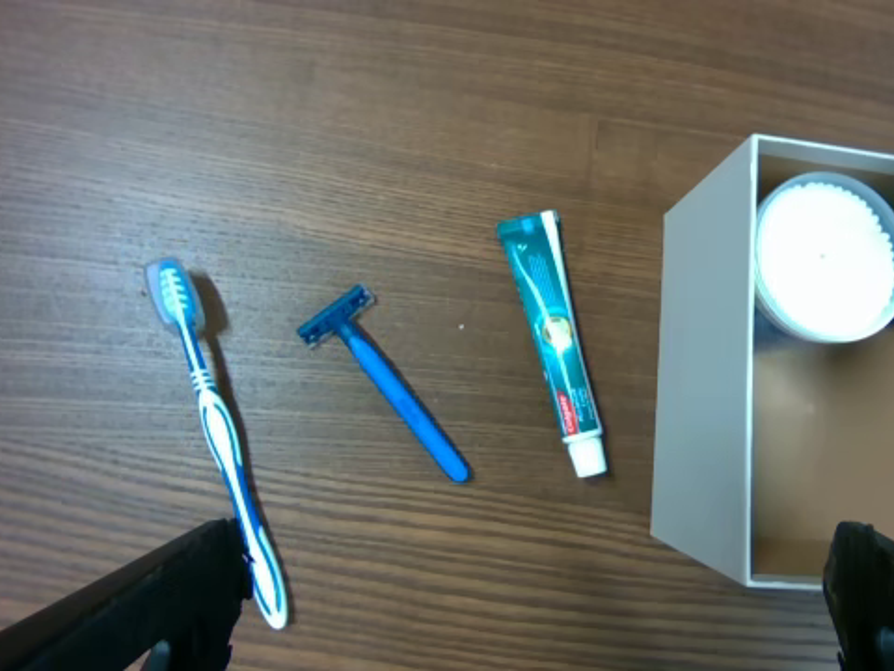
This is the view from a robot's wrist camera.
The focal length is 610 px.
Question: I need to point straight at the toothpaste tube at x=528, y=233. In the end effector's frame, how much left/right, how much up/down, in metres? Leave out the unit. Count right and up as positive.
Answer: (-0.006, -0.023)

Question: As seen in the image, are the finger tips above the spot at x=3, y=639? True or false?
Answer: true

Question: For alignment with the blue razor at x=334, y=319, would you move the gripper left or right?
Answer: left

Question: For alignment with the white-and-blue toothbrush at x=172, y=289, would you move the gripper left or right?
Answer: left

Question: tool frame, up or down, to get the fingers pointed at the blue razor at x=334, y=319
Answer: down

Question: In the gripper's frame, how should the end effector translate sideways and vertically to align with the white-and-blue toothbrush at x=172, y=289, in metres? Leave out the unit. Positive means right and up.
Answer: (-0.173, -0.033)

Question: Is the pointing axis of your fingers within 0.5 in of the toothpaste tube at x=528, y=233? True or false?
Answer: false

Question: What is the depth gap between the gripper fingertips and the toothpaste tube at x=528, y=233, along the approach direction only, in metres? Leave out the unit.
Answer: 0.252

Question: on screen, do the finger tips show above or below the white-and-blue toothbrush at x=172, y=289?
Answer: below

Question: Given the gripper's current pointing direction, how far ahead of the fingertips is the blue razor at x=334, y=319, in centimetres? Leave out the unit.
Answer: 20.7

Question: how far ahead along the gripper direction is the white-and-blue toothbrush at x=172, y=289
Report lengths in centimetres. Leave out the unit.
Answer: 19.4

